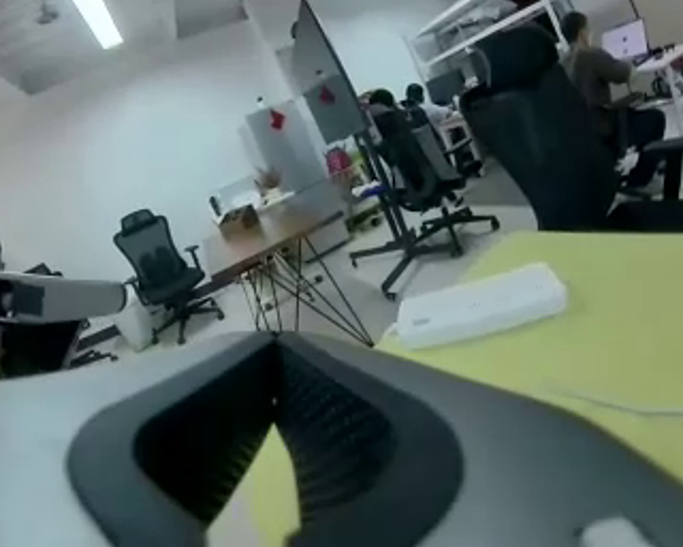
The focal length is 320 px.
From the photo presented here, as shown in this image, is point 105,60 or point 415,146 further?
point 105,60

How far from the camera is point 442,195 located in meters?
2.13

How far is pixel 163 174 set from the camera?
273.0cm

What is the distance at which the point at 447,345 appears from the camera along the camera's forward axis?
1.459 feet

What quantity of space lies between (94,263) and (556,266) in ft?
11.34

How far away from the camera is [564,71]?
0.90m

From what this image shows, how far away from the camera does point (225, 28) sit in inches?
103.27

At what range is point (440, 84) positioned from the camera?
3299 millimetres

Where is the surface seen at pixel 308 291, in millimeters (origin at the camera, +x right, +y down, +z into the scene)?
(-248, 142, 2512)

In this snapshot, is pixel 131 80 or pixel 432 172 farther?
pixel 131 80

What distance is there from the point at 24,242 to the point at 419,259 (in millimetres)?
3594

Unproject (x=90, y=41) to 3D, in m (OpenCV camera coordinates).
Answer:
(-2.390, -2.082, 1.937)

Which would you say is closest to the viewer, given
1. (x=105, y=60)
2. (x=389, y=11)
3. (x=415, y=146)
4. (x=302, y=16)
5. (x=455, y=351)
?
(x=455, y=351)

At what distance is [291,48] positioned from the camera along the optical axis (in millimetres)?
2824

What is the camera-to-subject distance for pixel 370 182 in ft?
6.67

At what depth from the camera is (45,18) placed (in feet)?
3.38

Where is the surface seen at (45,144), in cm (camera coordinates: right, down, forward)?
(-285.3, -106.3, 214.6)

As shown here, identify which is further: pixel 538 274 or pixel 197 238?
pixel 197 238

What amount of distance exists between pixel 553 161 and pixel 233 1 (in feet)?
11.61

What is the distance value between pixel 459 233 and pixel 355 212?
1.27m

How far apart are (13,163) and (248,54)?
9.079ft

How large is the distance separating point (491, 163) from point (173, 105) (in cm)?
357.9

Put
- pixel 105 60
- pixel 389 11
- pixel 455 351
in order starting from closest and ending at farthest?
pixel 455 351, pixel 105 60, pixel 389 11
